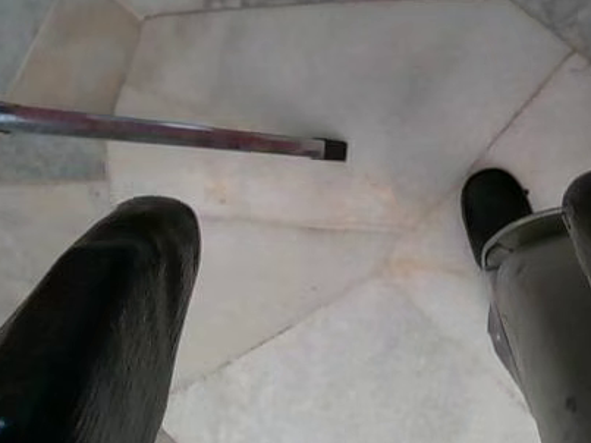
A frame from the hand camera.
Prompt: Find the depth of the spot at (104, 187).
Response: About 28.9 inches

Prompt: How much farther from the camera is the spot at (316, 50) than the spot at (106, 231)?
Response: About 22.3 inches

Prompt: which is nearer, the spot at (260, 101) or the spot at (239, 134)
Response: The spot at (239, 134)

Prompt: Estimate the distance from the camera to the spot at (264, 395).
Response: About 27.7 inches

Prompt: Give the depth of the spot at (329, 44) relative to the camera.
Response: About 25.4 inches

